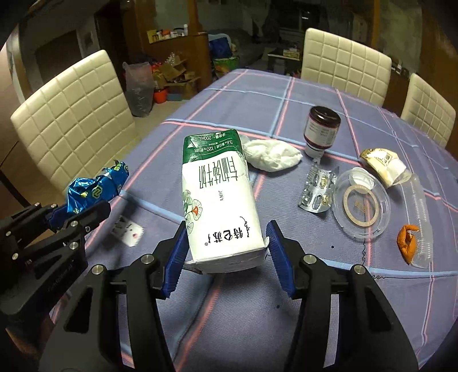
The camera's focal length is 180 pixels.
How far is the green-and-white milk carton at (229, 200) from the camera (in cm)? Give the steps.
True span ≈ 4.6 cm
Opposite edges: (182, 202), (255, 200)
Apparent span = √((255 - 182)² + (202 - 200)²) = 73 px
Distance = focal length × true span / apparent span = 180 × 4.6 / 73 = 11.3 cm
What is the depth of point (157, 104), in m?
2.103
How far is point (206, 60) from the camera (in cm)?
183.8
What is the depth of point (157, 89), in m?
1.979
